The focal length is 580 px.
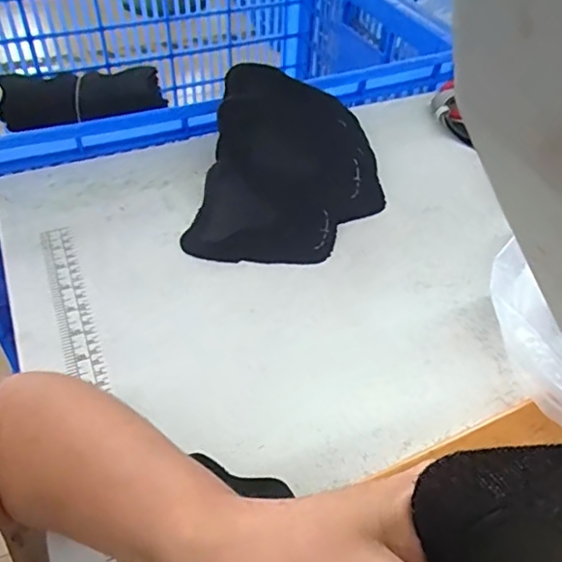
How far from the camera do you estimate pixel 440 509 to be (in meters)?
0.161

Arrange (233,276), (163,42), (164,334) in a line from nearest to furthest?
(164,334)
(233,276)
(163,42)

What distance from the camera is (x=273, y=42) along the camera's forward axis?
1216 mm

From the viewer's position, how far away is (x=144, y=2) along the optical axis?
3.657ft

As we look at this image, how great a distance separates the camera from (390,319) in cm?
47.0

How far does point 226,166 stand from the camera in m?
0.570

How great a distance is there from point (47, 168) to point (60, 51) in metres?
2.332

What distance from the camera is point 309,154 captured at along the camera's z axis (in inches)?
22.09

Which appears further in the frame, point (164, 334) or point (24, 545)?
point (24, 545)

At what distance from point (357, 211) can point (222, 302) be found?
0.559ft

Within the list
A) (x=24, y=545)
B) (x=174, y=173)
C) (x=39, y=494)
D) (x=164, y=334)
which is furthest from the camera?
(x=24, y=545)

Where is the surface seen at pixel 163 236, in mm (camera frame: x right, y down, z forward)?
(-108, -41, 538)

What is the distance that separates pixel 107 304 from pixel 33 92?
2.003 feet

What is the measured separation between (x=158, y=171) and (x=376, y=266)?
0.255 m

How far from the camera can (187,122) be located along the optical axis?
65.1cm

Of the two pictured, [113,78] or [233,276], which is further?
[113,78]

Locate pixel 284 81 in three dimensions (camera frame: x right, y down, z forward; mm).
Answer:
(3, -203, 592)

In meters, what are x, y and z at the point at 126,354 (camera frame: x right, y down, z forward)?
(-0.117, 0.056, 0.442)

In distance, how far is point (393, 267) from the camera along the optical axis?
512 mm

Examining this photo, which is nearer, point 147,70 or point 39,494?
point 39,494

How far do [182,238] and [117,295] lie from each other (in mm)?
87

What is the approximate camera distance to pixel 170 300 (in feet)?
1.556

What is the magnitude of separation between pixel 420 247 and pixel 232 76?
0.281 metres
